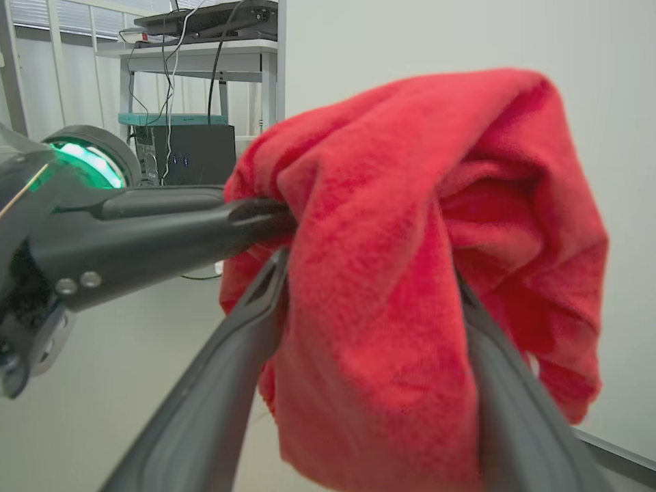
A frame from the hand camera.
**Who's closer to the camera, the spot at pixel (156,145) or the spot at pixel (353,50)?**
The spot at pixel (353,50)

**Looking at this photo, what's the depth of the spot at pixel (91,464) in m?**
About 0.622 m

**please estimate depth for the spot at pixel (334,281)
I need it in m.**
About 0.065 m

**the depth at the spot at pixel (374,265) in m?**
About 0.063 m

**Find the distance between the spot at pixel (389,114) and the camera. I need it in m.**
About 0.068 m

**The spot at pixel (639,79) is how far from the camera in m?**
About 0.410 m

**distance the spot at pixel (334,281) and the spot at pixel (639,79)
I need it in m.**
About 0.608 m

